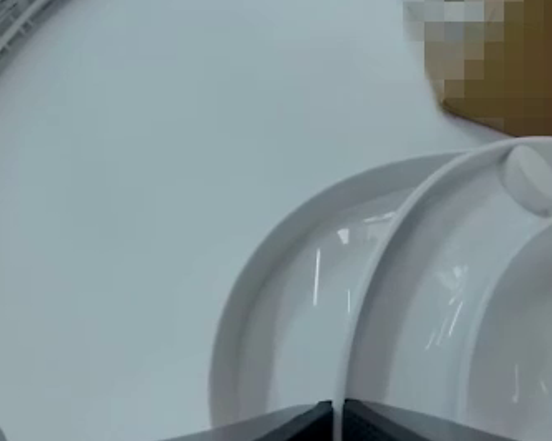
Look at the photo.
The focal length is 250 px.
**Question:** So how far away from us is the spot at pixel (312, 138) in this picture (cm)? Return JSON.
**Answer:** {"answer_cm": 37.4}

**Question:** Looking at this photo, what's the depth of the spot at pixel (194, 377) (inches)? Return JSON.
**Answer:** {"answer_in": 10.3}

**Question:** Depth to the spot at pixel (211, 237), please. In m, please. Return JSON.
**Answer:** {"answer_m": 0.341}

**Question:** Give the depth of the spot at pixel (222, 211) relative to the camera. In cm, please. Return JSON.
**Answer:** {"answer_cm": 35.5}

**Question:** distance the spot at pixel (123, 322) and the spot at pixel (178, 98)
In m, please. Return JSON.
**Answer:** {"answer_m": 0.420}

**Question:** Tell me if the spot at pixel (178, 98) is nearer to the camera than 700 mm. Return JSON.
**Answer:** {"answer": true}

